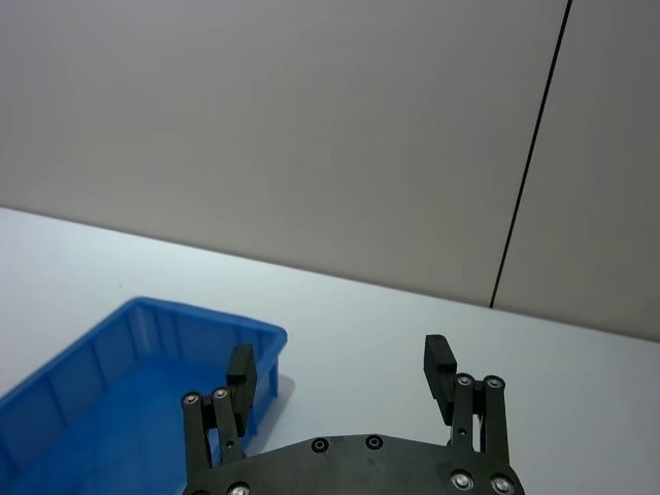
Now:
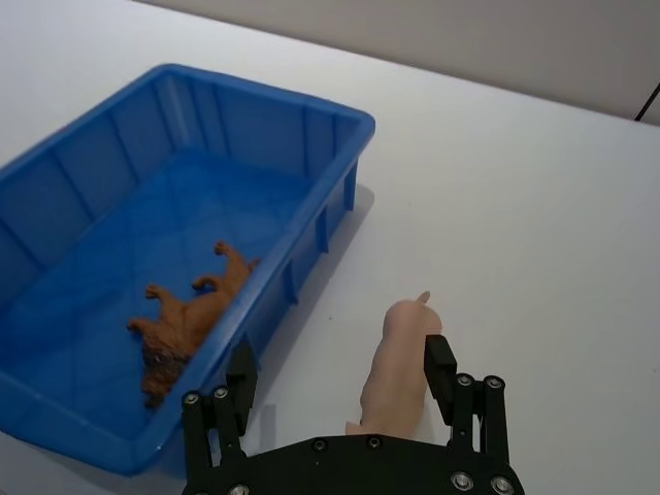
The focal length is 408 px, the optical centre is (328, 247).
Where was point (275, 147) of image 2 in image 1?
[217, 352]
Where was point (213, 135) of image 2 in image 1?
[170, 345]
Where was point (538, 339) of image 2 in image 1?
out of view
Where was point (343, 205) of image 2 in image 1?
[270, 393]
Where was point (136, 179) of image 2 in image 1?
[105, 386]
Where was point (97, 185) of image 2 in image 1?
[75, 395]
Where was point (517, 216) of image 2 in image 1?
[402, 390]
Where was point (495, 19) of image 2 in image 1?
[377, 243]
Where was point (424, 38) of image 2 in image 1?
[332, 255]
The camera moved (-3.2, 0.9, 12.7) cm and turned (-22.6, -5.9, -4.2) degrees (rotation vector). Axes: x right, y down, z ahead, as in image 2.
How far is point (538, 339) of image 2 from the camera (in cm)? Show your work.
In image 1: out of view, so can't triangulate
Estimated depth ≈ 25.8 cm
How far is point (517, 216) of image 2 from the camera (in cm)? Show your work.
In image 1: (402, 390)
Lens distortion: small
Without the rotation = (402, 390) rotated by (22.6, 5.9, 4.2) degrees = (437, 231)
Shift in x = 437 − 517 = -80 px
Pixels from centre = 437 − 328 = 109 px
Depth = (focal length × move right − pixels from centre × move ahead) / shift = (408 × (-3.2) − 109 × 12.7) / (-80) = (-1305.6 − 1384.3) / (-80) = -2689.9 / (-80) = 33.6 cm
